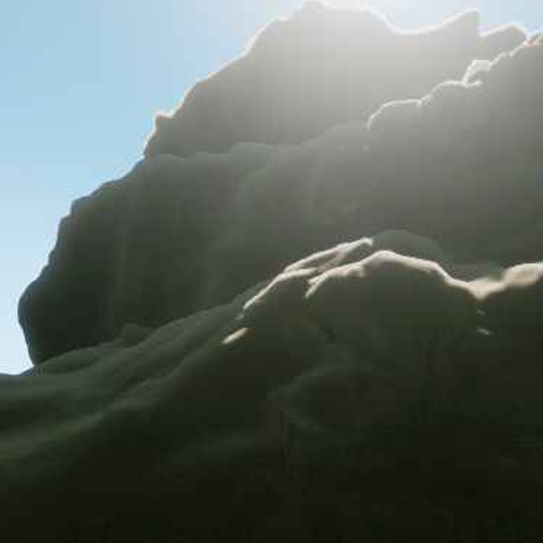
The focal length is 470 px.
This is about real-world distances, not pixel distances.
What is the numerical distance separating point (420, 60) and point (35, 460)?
5061cm

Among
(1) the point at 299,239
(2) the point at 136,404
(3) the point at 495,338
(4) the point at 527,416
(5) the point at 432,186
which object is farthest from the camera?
(1) the point at 299,239

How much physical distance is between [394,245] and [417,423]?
6.21 meters

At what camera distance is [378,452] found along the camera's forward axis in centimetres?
759

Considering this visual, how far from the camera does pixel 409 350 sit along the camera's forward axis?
350 inches

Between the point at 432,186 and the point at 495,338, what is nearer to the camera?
the point at 495,338

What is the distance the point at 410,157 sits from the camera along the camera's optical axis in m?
18.6

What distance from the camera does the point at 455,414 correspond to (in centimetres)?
753

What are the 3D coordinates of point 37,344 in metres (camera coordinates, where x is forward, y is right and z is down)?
(31.62, -15.34, 4.98)

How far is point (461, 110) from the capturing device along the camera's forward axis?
18.8 meters

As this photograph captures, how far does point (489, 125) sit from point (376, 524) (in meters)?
16.5

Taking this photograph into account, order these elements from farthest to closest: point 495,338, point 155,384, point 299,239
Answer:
point 299,239, point 155,384, point 495,338

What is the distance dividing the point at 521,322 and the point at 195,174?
2479 centimetres

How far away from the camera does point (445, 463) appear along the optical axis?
7.32 m

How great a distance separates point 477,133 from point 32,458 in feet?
59.9

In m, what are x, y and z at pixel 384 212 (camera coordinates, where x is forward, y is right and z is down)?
(17.16, 4.14, -2.06)

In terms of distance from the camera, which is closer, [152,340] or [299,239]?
[152,340]

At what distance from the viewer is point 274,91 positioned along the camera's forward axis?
155ft

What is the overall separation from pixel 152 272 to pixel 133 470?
776 inches

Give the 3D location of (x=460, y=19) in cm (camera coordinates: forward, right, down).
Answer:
(4862, 1886, -2457)

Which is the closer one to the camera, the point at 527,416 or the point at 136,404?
the point at 527,416

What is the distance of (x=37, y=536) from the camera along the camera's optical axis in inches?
304

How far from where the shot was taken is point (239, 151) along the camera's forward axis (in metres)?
31.9
